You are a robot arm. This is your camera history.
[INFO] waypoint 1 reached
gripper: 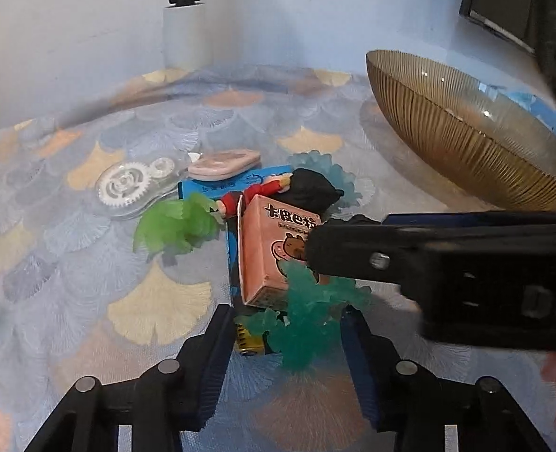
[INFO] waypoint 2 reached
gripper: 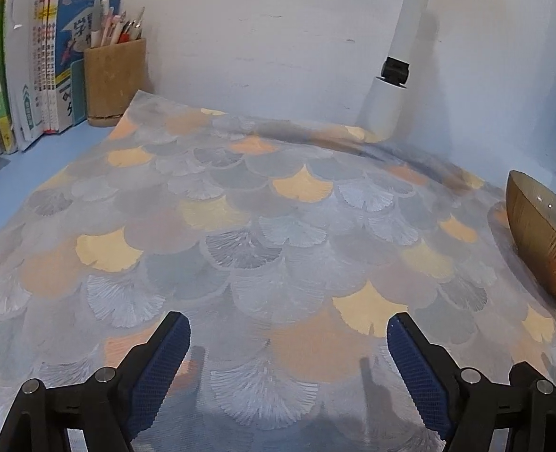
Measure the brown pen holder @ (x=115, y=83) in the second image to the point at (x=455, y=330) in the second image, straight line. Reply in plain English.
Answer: Around 46.9 cm.
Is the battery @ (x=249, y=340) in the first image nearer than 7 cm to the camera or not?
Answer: no
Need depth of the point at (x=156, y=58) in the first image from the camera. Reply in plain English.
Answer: 30.6 cm, roughly.
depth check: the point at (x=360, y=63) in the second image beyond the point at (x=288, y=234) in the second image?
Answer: yes
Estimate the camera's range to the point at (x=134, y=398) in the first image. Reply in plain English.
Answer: It's 6.0 cm away.
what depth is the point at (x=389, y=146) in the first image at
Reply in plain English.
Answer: Its depth is about 25.6 cm.
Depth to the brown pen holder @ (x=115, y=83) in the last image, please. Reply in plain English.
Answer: Roughly 31.8 cm from the viewpoint.
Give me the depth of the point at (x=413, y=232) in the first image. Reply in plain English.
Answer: That's 7.7 cm.
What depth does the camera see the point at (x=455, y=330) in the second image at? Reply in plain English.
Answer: About 17.5 cm from the camera.
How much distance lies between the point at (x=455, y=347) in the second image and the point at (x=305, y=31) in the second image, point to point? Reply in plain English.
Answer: Straight line: 41.2 cm.
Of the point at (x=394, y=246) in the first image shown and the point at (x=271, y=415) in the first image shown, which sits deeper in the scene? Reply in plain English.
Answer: That's the point at (x=271, y=415) in the first image shown.
